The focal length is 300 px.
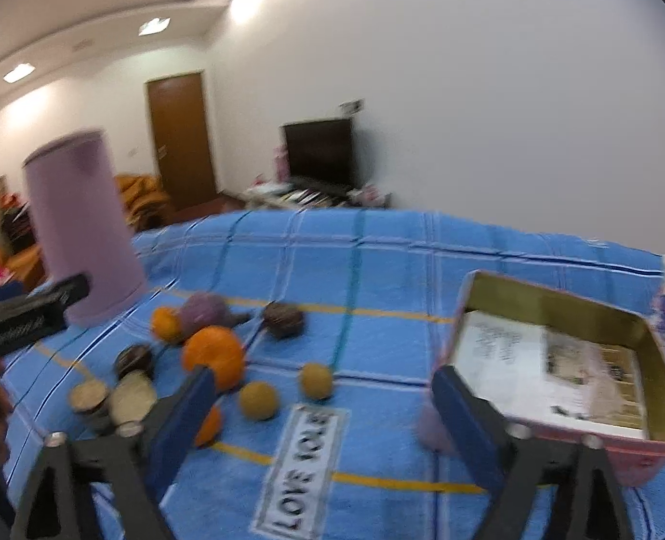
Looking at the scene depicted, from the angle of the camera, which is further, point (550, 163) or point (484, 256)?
point (550, 163)

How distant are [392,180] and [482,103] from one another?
713 mm

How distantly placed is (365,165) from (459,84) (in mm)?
802

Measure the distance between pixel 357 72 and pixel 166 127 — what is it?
10.748 feet

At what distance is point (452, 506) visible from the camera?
0.352 feet

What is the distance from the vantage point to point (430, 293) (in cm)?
27.4

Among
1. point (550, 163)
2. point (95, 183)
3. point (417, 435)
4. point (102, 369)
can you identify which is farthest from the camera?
point (550, 163)

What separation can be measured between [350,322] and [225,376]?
0.392 ft

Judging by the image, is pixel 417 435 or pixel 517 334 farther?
pixel 517 334

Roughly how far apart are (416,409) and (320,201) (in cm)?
170.9

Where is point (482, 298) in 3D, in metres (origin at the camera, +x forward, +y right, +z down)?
(0.241, 0.135, 0.024)

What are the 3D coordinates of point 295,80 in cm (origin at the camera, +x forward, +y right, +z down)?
(199.6, -28.1, -151.2)

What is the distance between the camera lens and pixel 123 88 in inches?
108.75

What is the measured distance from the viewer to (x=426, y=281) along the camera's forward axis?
0.279 m

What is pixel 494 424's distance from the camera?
67 mm

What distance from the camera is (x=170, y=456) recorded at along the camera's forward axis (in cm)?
6.3

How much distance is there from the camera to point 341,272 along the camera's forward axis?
297 mm

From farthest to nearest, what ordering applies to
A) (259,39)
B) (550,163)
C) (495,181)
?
1. (259,39)
2. (495,181)
3. (550,163)

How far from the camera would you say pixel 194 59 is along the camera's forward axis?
323.3 centimetres

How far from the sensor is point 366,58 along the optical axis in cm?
141.1

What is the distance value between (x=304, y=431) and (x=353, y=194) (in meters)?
1.576

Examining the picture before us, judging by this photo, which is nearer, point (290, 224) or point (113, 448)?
point (113, 448)

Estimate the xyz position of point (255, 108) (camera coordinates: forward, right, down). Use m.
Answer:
(2.639, -0.767, -1.664)
